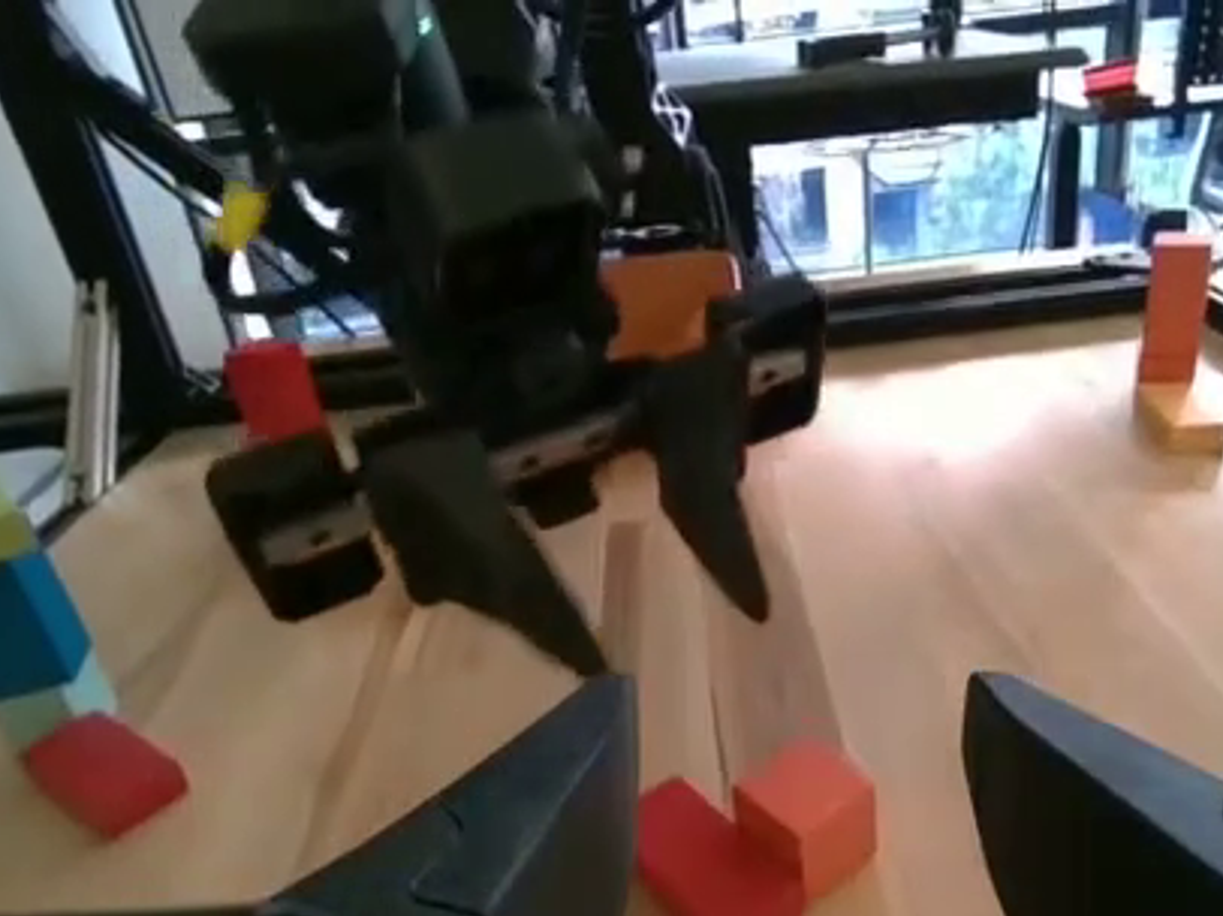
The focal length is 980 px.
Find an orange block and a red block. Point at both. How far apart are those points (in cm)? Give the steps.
Orange block: at (802, 803), depth ≈ 28.3 cm
Red block: at (727, 893), depth ≈ 27.4 cm
Difference in the image plane ≈ 3.2 cm
Depth difference = 28.3 − 27.4 = 0.9 cm
Distance = √(difference in the image plane² + depth difference²) = √(3.2² + 0.9²) = 3.3 cm
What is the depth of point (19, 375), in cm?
333.1
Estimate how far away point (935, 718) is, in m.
0.350
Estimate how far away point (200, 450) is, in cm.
65.2
